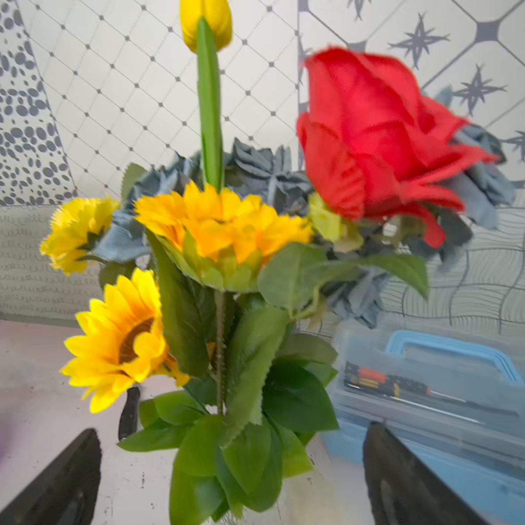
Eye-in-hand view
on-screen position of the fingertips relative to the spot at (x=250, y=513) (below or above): above
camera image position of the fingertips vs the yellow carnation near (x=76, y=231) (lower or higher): lower
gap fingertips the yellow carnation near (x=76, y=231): 20 cm
